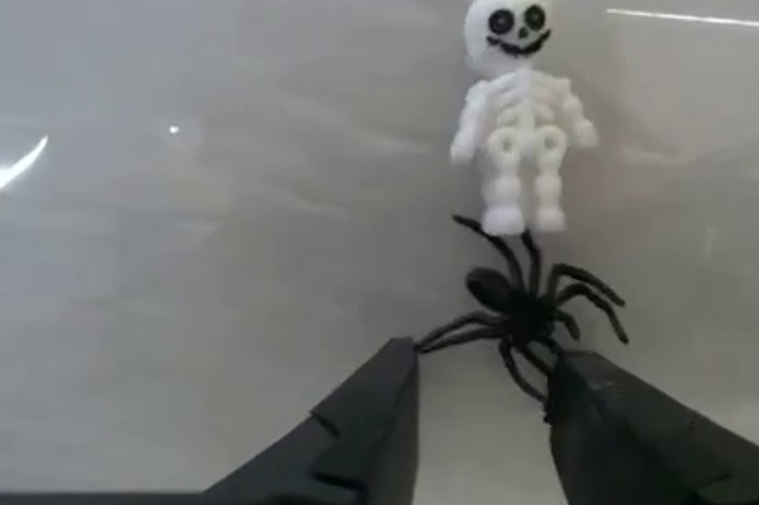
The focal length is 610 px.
Determine the lateral and vertical displacement of the end effector required to align it with the black spider at (x=527, y=310) in the end effector's frame. (in cm)
Answer: right by 0.3 centimetres and up by 1.8 centimetres
What's the straight-line gap from fingertip to the white skeleton at (x=520, y=108) in cm?
Answer: 4.9 centimetres
distance camera the black spider at (x=527, y=310)
(in cm)
Answer: 9.2 centimetres
